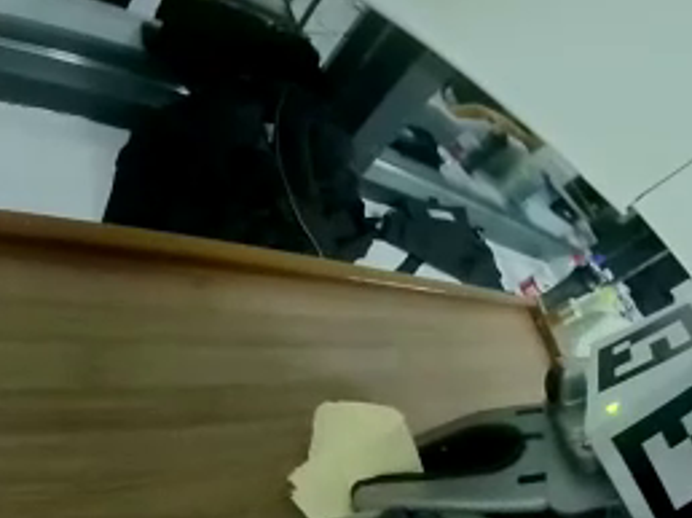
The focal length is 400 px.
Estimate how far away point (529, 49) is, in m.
0.538
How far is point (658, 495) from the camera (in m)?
0.129
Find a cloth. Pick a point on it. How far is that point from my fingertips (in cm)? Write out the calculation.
Where the fingertips would meet: pixel (428, 505), depth ≈ 11.0 cm
Cloth: pixel (355, 460), depth ≈ 20.1 cm
Forward = object depth − fingertip depth = 20.1 − 11.0 = 9.1 cm
Right of the fingertips ≈ -3.2 cm
Down from the fingertips ≈ 1.9 cm
Total distance = √(forward² + right² + down²) = √(9.1² + (-3.2)² + 1.9²) = 9.8 cm
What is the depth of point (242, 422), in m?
0.190
